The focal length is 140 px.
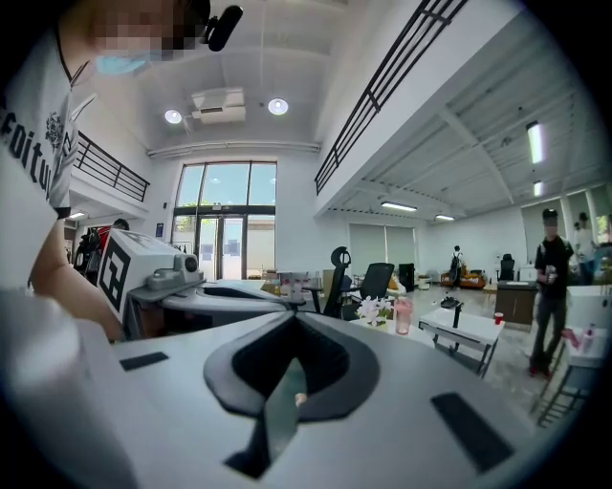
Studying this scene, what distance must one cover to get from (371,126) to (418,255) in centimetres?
547.5

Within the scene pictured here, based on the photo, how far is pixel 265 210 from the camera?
4.246 m

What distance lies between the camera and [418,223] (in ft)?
16.256

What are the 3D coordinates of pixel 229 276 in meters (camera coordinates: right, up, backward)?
(-2.029, -0.980, -3.901)

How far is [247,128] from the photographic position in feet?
11.769

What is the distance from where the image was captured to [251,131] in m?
3.609

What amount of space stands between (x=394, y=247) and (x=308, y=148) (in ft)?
14.960

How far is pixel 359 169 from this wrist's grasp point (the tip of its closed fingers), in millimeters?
2356

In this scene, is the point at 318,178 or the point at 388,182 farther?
the point at 318,178

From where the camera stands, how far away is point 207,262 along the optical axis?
379.8cm

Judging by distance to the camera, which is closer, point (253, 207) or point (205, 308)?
point (205, 308)

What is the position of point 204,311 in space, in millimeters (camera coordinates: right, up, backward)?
(-70, -50, -88)

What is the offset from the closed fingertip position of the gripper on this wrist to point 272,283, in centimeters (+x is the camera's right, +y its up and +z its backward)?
(-66.1, -92.3, -327.0)

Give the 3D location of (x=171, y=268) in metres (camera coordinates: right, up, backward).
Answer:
(-0.141, -0.029, -0.126)

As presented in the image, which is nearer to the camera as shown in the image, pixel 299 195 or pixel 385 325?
pixel 385 325

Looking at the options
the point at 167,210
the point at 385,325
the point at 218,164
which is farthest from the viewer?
the point at 218,164

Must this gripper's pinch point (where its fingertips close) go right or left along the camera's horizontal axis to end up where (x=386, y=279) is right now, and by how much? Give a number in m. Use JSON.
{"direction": "right", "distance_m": 0.911}

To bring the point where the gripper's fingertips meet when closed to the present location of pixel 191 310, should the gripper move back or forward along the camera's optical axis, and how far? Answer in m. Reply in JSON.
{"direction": "back", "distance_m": 0.021}

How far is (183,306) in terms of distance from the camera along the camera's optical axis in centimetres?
8.5

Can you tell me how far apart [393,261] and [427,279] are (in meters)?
1.668

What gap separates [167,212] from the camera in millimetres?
3341

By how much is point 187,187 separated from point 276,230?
3282 millimetres

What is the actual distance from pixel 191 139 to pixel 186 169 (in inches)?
39.56

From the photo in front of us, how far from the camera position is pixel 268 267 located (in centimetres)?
410.9

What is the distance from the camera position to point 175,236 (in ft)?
11.854

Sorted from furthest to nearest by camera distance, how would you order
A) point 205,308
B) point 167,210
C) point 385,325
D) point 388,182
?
point 167,210 > point 388,182 > point 385,325 > point 205,308

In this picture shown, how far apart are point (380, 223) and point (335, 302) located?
14.832ft
